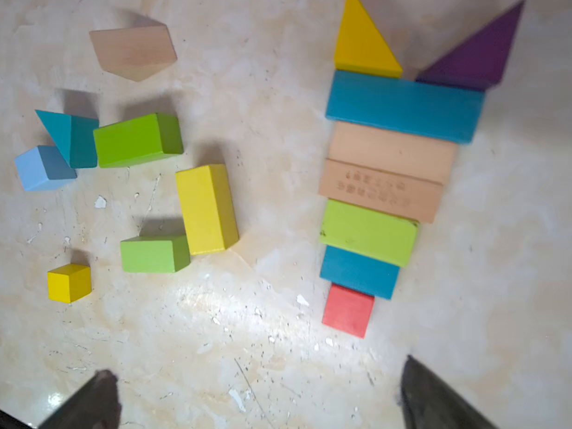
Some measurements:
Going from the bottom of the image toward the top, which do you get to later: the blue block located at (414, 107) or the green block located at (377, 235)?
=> the blue block
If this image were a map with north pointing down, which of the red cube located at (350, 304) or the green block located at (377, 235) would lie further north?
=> the red cube
